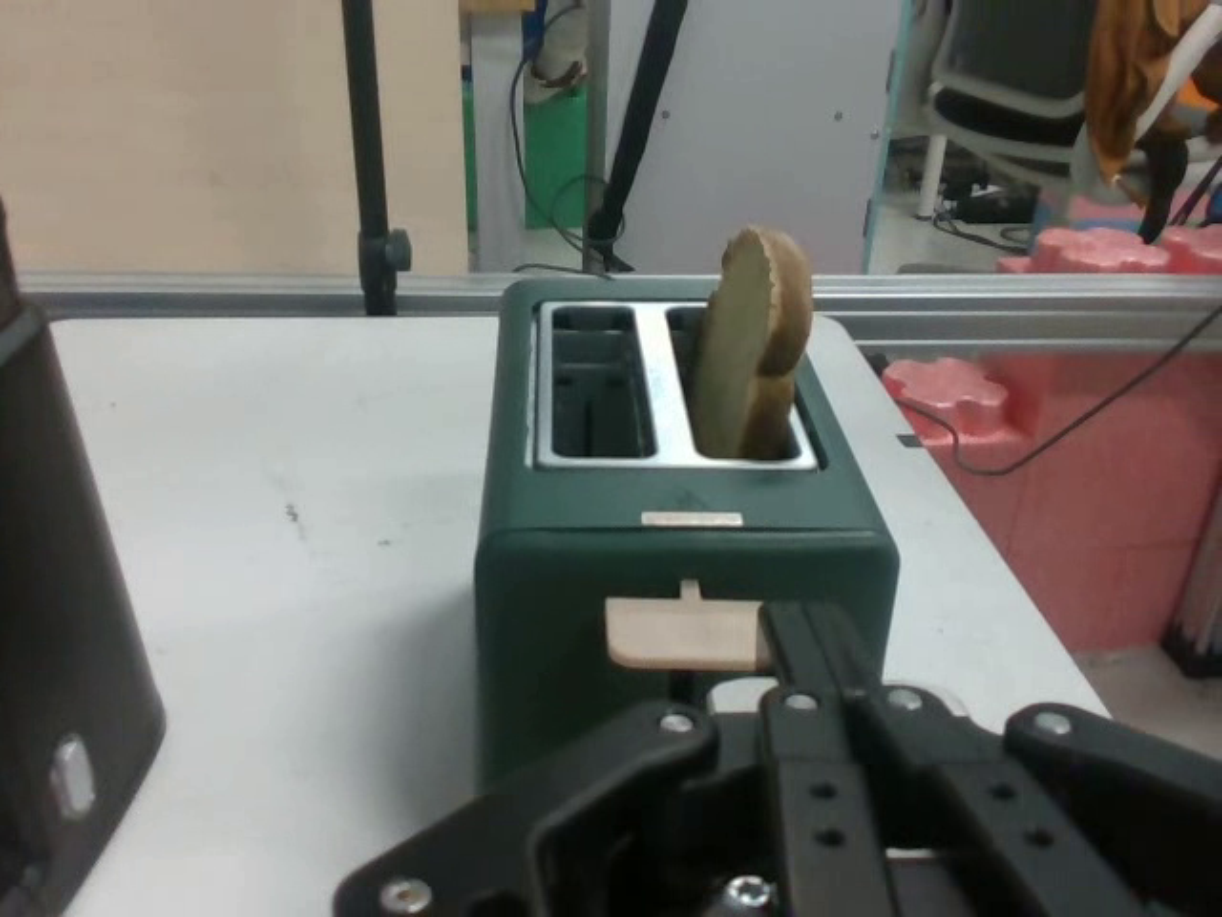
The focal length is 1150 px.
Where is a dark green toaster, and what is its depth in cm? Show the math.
Position in the image: (571, 575)
Edge pixels: (479, 532), (885, 525)
Size in the image = sqrt((885 - 479)^2 + (532 - 525)^2) = 406 px
Actual size: about 12.3 cm
Depth = focal length * actual size / size in the image = 1150 * 12.3 / 406 = 34.8 cm
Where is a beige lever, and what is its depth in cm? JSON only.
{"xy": [669, 633], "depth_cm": 32.5}
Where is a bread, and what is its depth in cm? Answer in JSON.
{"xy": [751, 344], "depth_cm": 41.2}
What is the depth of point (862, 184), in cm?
126.9
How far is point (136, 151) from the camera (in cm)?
106.4
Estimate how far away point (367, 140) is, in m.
0.871
